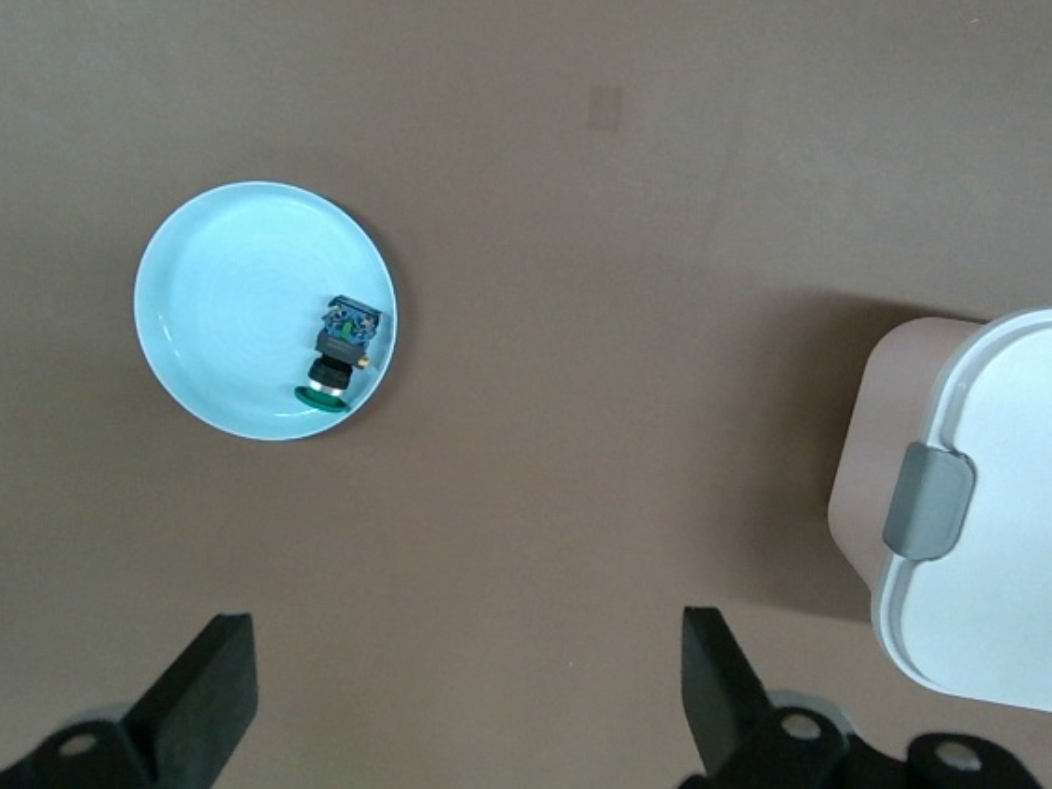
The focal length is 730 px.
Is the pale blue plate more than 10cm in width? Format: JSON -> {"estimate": true}
